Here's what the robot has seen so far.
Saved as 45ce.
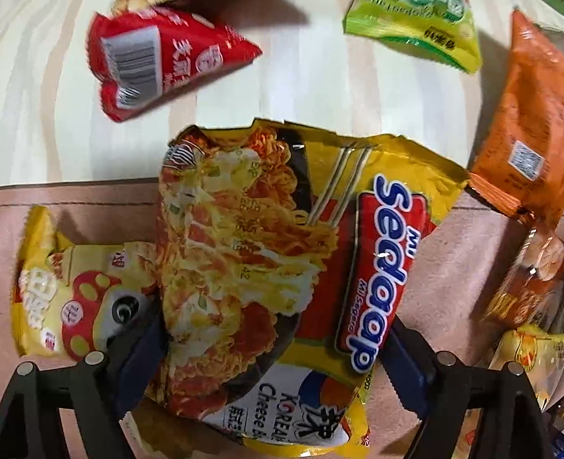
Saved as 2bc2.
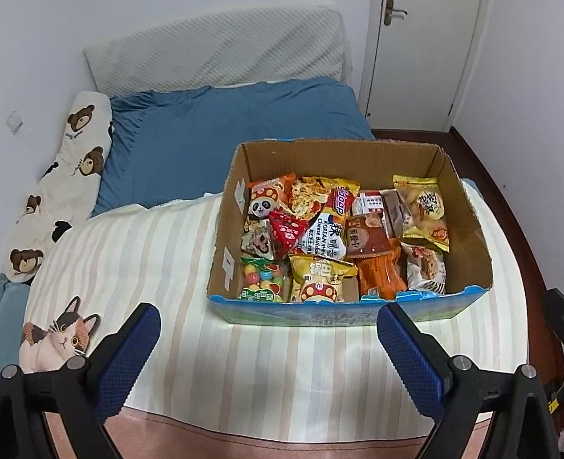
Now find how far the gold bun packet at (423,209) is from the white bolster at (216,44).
1.389 m.
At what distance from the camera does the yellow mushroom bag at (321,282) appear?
0.343 m.
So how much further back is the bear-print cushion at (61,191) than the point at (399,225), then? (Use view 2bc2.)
0.439 m.
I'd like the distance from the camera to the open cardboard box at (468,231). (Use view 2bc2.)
0.311 m.
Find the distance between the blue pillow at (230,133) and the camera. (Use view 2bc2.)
1.115 m.
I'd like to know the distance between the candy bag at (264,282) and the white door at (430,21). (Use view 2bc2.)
1.813 m.
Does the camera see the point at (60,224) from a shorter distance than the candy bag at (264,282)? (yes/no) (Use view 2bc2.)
No.
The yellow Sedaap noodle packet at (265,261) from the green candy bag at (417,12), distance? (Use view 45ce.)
0.135 m.
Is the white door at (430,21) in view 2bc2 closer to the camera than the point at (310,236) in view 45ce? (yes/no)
No.
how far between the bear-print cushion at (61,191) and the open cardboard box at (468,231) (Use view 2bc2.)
1.266 m.
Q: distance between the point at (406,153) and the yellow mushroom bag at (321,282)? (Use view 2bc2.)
0.243 m.
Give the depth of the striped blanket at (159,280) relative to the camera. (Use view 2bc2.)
0.380 m.
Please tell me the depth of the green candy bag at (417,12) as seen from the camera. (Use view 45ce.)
0.089 m.
